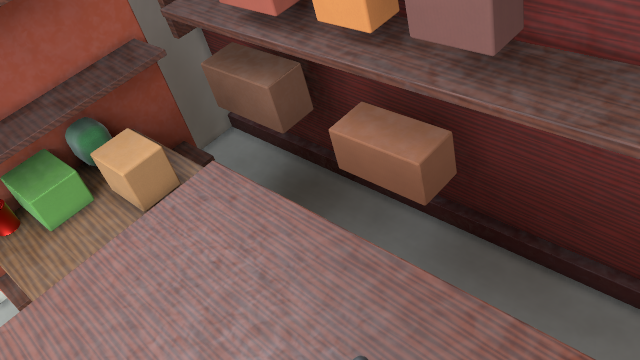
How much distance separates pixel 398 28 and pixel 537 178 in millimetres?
718

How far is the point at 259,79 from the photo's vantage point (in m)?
2.236

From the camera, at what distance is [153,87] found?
7.866ft

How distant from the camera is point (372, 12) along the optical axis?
1689mm

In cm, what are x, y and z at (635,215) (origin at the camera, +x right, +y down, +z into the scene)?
(97.7, 11.0, 187.0)

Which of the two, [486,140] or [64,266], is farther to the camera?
[486,140]

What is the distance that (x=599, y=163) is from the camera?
1.841m

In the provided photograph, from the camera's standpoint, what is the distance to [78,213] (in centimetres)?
206.3

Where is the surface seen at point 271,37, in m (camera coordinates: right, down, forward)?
(-0.160, -0.470, 1.990)

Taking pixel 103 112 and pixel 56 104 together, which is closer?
pixel 56 104

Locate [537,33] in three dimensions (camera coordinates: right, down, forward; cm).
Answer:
(61.5, -41.4, 170.6)

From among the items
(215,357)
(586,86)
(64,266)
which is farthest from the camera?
(64,266)

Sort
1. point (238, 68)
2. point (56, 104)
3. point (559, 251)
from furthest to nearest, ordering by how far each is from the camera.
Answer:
1. point (238, 68)
2. point (559, 251)
3. point (56, 104)

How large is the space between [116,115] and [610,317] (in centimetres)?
192.9

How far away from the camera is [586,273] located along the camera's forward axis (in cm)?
211.9

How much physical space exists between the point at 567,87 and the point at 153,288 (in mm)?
1138

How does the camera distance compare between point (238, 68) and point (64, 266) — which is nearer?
point (64, 266)

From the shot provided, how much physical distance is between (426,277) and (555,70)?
61.7 cm

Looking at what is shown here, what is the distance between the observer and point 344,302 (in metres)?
1.372

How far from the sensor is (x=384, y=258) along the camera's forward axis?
144.0 cm

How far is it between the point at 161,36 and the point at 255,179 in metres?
0.832

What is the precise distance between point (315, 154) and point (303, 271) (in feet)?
5.021

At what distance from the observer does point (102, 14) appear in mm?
2151
